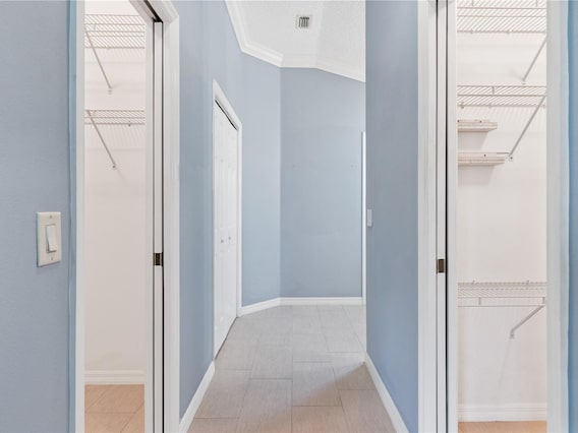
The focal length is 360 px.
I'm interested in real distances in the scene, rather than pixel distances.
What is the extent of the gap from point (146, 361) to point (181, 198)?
2.68ft

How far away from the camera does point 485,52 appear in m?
2.01

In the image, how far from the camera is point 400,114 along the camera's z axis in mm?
1908

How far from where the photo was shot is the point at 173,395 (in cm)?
175

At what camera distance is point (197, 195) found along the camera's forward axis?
7.30 ft

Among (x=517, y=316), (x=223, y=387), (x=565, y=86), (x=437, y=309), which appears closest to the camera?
(x=565, y=86)

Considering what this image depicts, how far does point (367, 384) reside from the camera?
243 centimetres

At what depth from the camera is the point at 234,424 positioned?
6.57 feet

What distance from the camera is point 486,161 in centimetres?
197

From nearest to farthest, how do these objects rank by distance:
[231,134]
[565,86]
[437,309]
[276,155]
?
[565,86], [437,309], [231,134], [276,155]

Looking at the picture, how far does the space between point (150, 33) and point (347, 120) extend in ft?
10.9

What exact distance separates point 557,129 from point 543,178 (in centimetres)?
151

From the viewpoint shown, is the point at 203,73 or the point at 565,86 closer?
the point at 565,86

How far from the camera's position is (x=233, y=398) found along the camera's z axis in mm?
2266

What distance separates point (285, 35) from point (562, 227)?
13.2 feet

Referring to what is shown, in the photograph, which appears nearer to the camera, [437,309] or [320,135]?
[437,309]

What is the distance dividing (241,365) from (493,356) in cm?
172

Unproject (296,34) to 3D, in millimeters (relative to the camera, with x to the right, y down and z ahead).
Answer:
(88, -2073, 4093)

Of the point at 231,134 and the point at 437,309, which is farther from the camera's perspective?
the point at 231,134

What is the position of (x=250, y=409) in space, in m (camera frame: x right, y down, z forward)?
(-0.23, 1.14, 2.15)

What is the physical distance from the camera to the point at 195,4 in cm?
213

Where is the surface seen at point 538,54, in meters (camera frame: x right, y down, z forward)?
(1.34, -0.87, 1.91)

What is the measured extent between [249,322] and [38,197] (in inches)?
129
